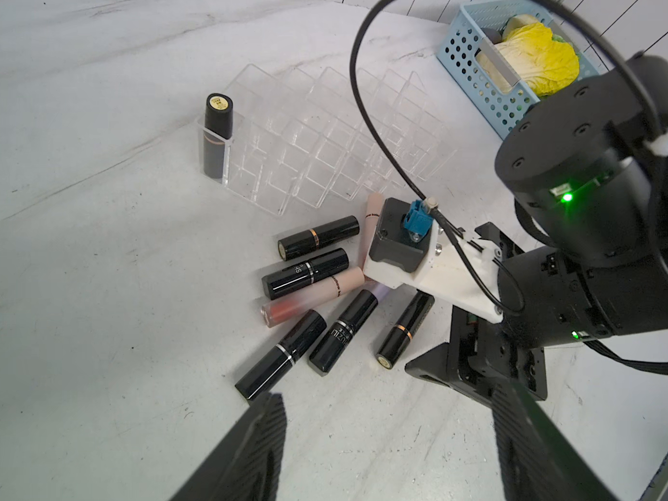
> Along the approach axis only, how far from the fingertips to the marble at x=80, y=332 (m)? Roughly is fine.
About 0.10 m
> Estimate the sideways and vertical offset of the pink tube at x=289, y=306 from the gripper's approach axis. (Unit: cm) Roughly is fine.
7 cm left / 9 cm down
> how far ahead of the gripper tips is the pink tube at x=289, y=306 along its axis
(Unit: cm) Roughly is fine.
About 14 cm
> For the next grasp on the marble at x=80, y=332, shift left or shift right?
Left
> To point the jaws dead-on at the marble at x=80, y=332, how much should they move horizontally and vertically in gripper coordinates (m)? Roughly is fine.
0.19 m left / 0.07 m down
